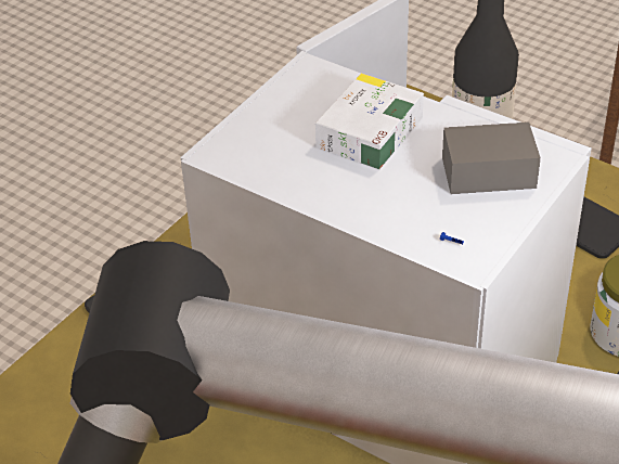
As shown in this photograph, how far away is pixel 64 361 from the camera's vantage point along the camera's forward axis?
1.412 m

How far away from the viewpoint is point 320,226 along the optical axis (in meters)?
1.130

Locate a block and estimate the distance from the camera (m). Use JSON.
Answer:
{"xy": [490, 157], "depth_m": 1.127}

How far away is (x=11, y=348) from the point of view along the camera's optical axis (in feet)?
8.268

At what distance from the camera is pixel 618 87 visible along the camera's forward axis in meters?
2.663

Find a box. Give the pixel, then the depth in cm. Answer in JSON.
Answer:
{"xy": [369, 120], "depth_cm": 117.9}

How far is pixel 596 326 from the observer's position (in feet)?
4.556

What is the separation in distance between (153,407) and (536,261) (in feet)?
1.267

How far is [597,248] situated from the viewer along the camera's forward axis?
1506mm

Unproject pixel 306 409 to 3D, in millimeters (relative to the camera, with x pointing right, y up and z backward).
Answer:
(-2, -129, -924)

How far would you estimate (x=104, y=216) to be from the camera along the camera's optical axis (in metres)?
2.796

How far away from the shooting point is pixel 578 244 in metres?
1.516

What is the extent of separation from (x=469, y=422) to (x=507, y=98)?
2.345 ft

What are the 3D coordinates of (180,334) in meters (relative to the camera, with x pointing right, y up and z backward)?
(-0.097, -0.077, -0.962)
